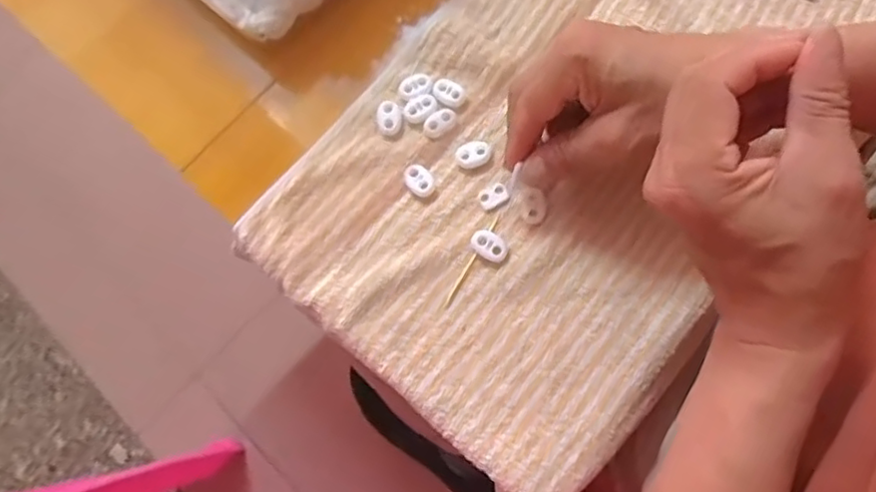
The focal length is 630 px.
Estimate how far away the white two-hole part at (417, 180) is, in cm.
38.8
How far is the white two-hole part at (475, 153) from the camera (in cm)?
39.1
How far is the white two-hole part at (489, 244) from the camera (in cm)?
37.3
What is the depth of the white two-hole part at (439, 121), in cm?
39.6
